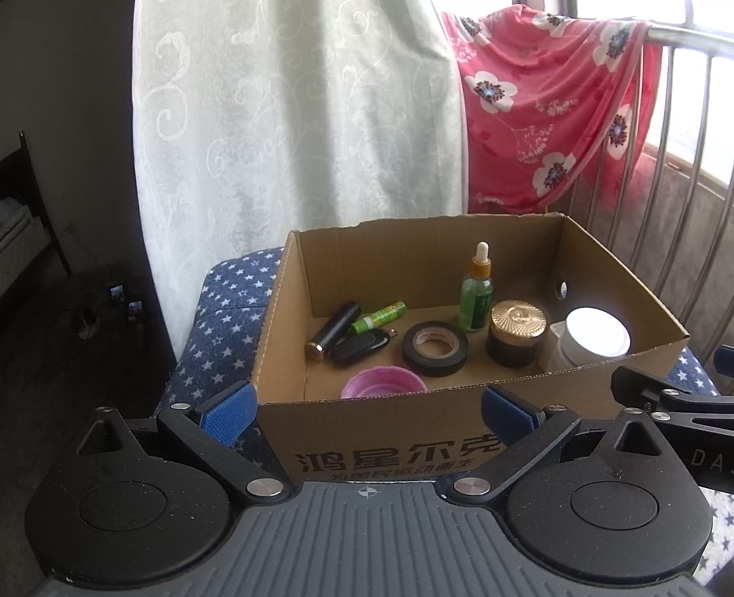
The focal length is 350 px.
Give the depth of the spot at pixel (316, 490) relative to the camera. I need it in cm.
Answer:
6.1 centimetres.
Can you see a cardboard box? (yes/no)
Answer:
Yes.
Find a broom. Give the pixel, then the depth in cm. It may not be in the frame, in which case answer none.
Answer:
none
